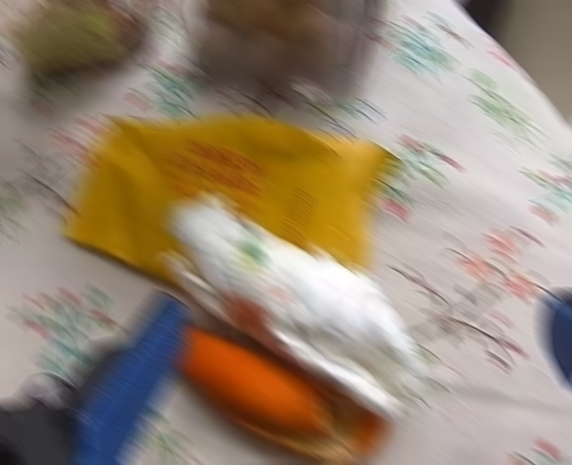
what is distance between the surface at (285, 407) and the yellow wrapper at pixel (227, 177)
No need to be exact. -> 84 mm
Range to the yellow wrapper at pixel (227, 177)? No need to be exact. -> 163 mm
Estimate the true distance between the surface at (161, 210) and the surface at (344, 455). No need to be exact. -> 110 mm
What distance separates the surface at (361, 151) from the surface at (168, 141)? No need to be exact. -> 79 mm
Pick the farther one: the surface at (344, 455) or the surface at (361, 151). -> the surface at (361, 151)
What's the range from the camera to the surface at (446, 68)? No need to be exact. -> 194 mm
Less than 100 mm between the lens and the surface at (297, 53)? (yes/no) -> no
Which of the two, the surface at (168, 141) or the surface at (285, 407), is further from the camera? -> the surface at (168, 141)
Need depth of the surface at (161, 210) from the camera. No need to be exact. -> 167 mm
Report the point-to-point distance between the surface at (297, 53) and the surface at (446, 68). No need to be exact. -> 76 mm
